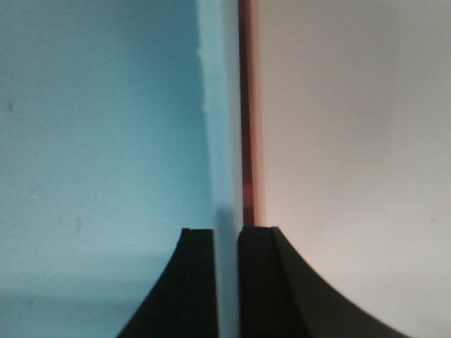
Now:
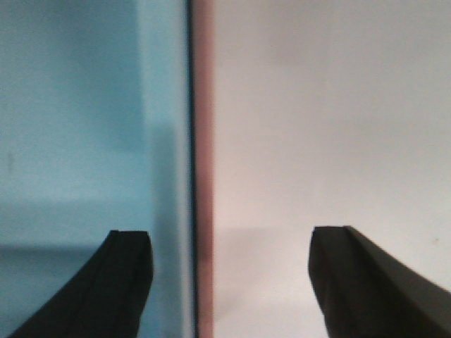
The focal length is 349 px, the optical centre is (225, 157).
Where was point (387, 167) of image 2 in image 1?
[388, 165]
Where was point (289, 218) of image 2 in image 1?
[322, 204]
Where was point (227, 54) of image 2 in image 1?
[273, 96]
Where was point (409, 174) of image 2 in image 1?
[404, 168]
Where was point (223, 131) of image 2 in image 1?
[272, 145]
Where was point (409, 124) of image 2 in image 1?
[398, 134]
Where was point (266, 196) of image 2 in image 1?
[303, 188]
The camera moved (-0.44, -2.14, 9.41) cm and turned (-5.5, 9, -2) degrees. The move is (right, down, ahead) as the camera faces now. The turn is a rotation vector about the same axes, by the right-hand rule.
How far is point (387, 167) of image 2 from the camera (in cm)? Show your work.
Match in image 1: (388, 165)
Lens distortion: small
With the camera's turn undone = (388, 165) rotated by (5.5, -9, 2) degrees = (326, 136)
Parallax in x = 326 − 387 = -61 px
Pixels from centre = 326 − 225 = 101 px
Depth = (focal length × move right − pixels from centre × move ahead) ÷ parallax = (349 × (-0.44) − 101 × 9.41) ÷ (-61) = (-153.56 − 950.41) ÷ (-61) = -1103.97 ÷ (-61) = 18.1 cm
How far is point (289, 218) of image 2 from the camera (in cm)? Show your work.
Match in image 1: (322, 204)
Lens distortion: small
With the camera's turn undone = (322, 204) rotated by (5.5, -9, 2) degrees = (263, 172)
Parallax in y = 172 − 218 = -46 px
Pixels from centre = 172 − 157 = 15 px
Depth = (focal length × move down − pixels from centre × move ahead) ÷ parallax = (349 × (-2.14) − 15 × 9.41) ÷ (-46) = (-746.86 − 141.15) ÷ (-46) = -888.01 ÷ (-46) = 19.3 cm
